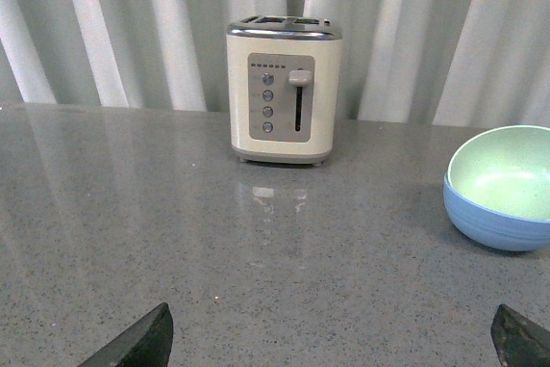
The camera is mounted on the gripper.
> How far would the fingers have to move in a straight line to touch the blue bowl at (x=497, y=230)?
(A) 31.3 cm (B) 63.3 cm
(A)
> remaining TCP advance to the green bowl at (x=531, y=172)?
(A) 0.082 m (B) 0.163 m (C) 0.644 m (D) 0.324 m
(D)
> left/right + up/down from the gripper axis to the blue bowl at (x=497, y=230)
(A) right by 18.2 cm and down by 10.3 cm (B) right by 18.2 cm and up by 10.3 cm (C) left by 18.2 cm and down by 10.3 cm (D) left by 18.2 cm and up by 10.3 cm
(A)
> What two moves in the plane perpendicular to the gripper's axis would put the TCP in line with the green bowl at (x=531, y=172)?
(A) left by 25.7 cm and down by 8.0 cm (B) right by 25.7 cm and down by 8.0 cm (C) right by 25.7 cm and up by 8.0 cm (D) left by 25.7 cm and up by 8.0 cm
(B)
